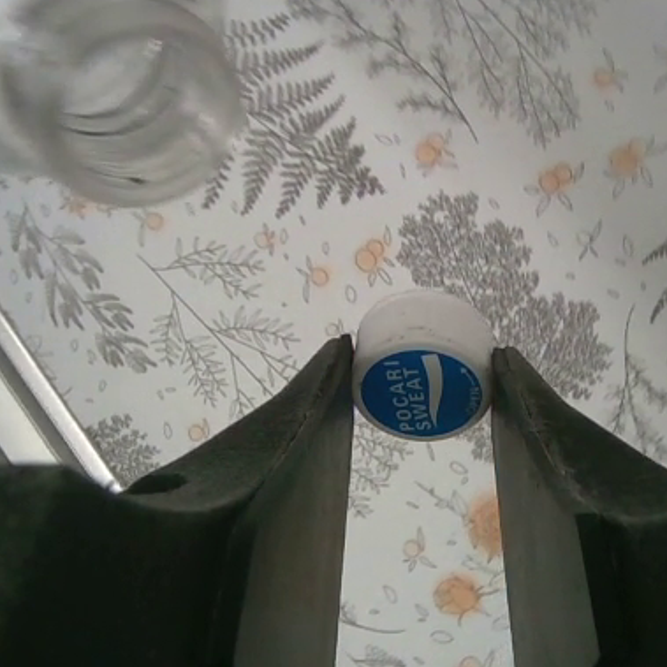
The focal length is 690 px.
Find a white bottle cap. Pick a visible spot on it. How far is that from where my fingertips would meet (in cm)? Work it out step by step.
Where the fingertips would meet: at (424, 359), depth ≈ 14.9 cm
White bottle cap: at (421, 386), depth ≈ 13.7 cm
Forward = object depth - fingertip depth = 13.7 - 14.9 = -1.2 cm
Right of the fingertips ≈ -0.1 cm
Down from the fingertips ≈ 0.4 cm
Distance = √(forward² + right² + down²) = √((-1.2)² + (-0.1)² + 0.4²) = 1.3 cm
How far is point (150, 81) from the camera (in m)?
0.096
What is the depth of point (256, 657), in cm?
7.2
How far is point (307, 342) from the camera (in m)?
0.337
